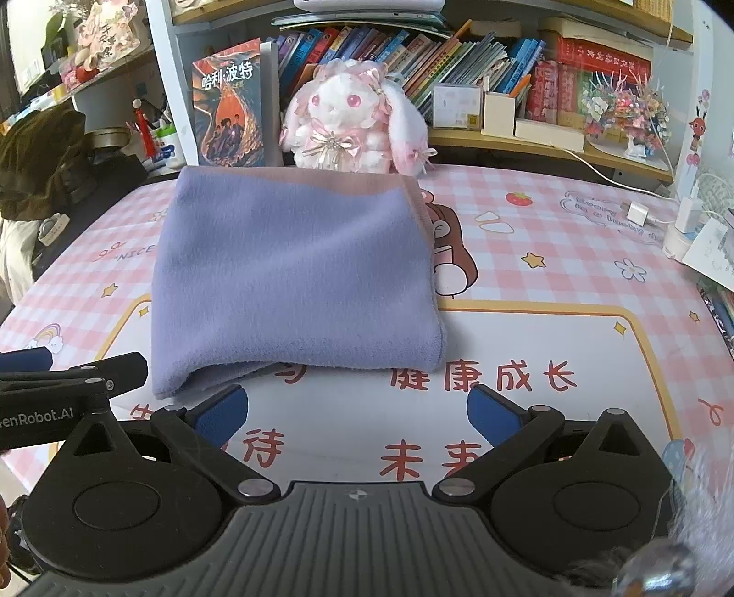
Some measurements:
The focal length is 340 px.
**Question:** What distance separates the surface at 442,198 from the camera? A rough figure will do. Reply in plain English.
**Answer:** From the lens, the surface at 442,198 is about 402 mm away.

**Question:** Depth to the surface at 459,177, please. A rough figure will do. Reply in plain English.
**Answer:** The estimated depth of the surface at 459,177 from the camera is 447 mm.

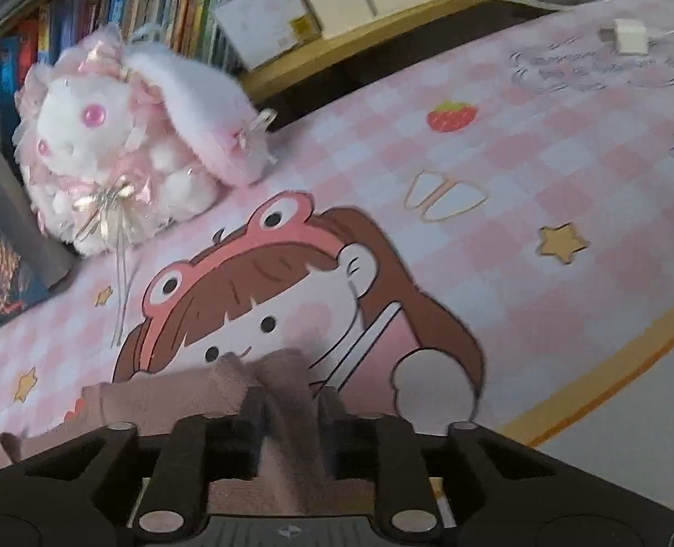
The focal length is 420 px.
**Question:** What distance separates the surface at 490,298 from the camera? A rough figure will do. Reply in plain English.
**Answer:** From the lens, the surface at 490,298 is about 183 mm away.

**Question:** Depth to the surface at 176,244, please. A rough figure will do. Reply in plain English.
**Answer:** The estimated depth of the surface at 176,244 from the camera is 313 mm.

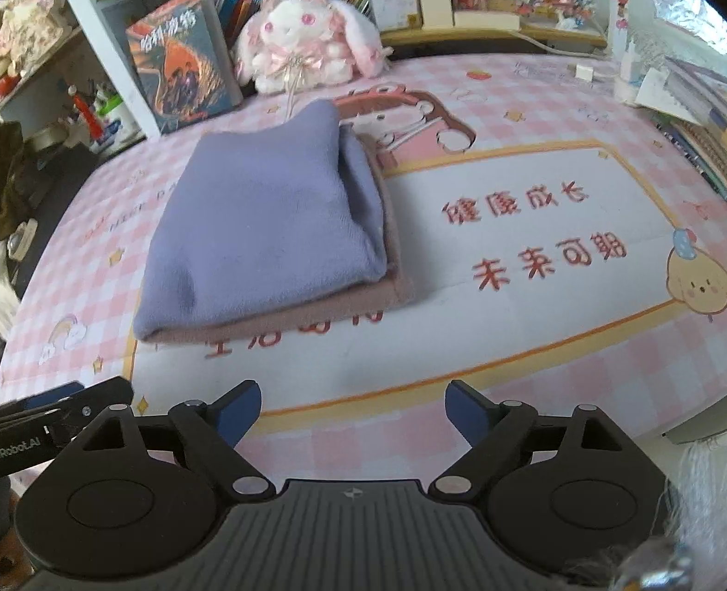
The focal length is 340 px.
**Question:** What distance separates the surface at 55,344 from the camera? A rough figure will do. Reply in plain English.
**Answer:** From the lens, the surface at 55,344 is about 267 mm away.

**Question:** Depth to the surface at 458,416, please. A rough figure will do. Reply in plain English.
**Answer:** The estimated depth of the surface at 458,416 from the camera is 114 mm.

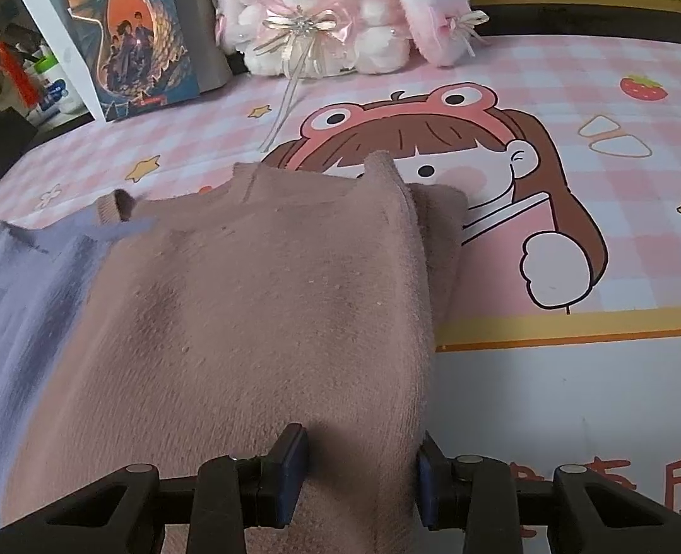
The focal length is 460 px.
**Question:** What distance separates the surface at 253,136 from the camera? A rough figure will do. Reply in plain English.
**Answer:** From the lens, the surface at 253,136 is about 342 mm away.

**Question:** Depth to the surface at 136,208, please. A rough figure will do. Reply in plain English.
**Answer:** The estimated depth of the surface at 136,208 from the camera is 307 mm.

